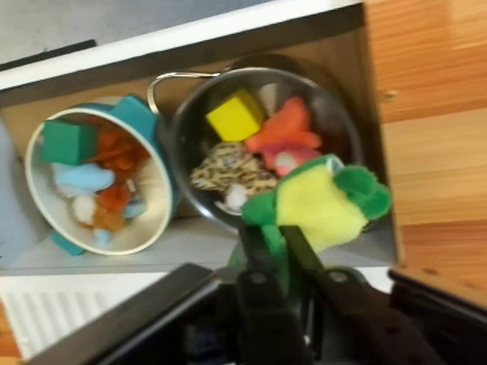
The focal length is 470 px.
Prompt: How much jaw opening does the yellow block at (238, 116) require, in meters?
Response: about 0.037 meters

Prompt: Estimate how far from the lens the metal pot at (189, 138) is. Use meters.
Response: about 0.346 meters

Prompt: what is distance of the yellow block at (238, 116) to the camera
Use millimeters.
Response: about 343 millimeters

